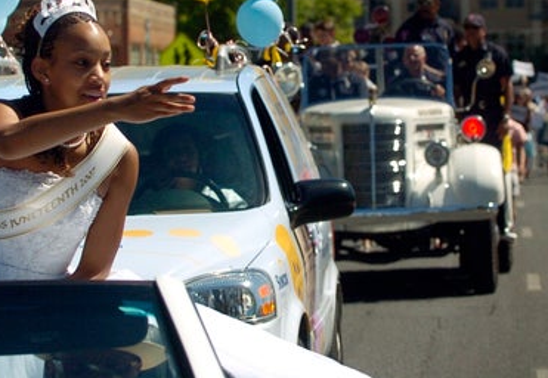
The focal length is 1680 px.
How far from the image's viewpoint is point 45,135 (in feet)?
14.8

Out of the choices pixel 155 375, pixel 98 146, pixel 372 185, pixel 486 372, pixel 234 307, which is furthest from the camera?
pixel 372 185

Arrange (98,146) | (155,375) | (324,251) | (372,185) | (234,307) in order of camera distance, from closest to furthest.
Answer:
1. (155,375)
2. (98,146)
3. (234,307)
4. (324,251)
5. (372,185)

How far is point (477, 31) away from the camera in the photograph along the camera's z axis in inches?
631

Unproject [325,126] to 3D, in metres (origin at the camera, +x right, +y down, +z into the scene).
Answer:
(0.47, -0.58, 15.43)

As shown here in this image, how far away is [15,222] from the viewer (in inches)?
188

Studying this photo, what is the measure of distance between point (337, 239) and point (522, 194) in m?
15.9

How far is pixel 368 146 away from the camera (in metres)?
15.2

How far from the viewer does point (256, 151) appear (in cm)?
758

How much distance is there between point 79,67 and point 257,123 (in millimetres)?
2877

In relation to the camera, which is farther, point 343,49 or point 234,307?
point 343,49

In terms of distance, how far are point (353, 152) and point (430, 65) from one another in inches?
47.0

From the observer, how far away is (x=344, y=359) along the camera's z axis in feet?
35.5

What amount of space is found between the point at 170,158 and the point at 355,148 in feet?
26.0

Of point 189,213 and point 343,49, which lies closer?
point 189,213

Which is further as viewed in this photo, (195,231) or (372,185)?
(372,185)

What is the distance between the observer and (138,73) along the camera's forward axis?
325 inches

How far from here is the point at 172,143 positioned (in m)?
7.55

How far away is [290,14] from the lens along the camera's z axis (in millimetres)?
36479

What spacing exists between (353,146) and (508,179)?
290cm

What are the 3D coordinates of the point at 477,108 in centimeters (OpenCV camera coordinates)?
(199, -78, 1642)

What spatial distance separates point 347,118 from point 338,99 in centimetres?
54

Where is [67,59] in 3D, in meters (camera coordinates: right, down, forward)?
(-0.61, -0.38, 4.92)
